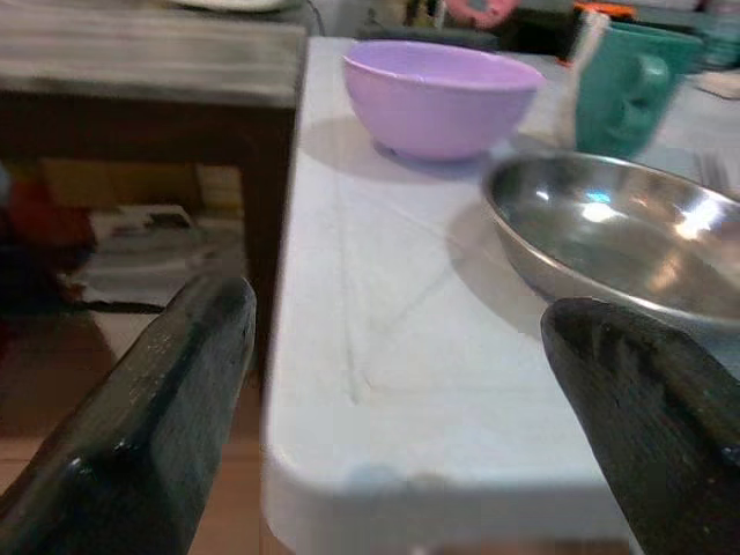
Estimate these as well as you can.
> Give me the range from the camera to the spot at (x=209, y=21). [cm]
75.5 centimetres.
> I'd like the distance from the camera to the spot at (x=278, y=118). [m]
0.471 metres.
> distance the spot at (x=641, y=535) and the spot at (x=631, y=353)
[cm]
2.8 centimetres.
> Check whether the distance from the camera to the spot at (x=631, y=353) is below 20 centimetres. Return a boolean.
True
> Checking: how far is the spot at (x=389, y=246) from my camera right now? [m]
0.239 metres.
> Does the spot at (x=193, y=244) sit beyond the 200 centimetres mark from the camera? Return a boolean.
False
